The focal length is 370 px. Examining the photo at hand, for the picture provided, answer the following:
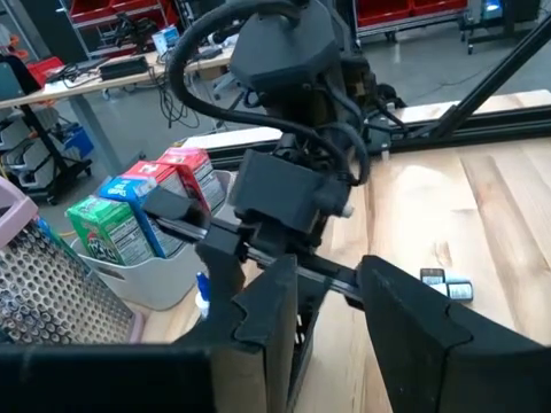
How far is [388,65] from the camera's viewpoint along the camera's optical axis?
367.8 centimetres

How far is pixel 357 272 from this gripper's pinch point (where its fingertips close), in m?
0.141

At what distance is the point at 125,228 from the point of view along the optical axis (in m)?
0.429

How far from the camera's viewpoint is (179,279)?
44.8cm

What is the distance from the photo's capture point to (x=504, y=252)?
1.287 feet

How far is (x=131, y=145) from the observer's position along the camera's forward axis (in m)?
3.352

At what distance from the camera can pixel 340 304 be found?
39.5 centimetres

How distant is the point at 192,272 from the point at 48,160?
293.7 cm

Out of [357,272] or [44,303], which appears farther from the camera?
[44,303]

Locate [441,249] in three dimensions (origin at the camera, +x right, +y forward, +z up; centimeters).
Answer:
(19.3, 42.0, -5.0)

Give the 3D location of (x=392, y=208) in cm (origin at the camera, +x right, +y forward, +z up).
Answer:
(16.1, 50.4, -0.3)

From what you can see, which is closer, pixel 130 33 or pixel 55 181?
pixel 130 33

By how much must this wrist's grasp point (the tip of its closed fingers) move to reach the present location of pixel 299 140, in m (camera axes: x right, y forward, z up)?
(-0.001, 0.129, 0.062)

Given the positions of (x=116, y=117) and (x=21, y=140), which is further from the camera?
(x=116, y=117)

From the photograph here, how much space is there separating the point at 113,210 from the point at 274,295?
1.275ft

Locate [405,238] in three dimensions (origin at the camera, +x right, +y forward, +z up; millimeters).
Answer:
(162, 451, -39)

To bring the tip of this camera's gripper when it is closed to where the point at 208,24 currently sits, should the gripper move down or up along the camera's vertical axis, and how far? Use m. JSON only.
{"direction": "up", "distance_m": 0.113}

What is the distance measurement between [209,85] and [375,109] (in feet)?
11.022

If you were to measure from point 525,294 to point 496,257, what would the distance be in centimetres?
5.4

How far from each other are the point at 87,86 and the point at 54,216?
1082 mm

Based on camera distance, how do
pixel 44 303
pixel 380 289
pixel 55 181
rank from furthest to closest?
pixel 55 181 > pixel 44 303 > pixel 380 289

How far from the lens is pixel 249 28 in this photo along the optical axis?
227 millimetres

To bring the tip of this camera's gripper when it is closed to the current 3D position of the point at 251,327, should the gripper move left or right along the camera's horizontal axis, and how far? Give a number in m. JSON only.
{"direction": "left", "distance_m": 0.021}

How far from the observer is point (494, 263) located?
1.266 feet

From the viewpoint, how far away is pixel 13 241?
317mm

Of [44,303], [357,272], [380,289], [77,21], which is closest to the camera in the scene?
[380,289]

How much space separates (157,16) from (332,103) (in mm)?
4989
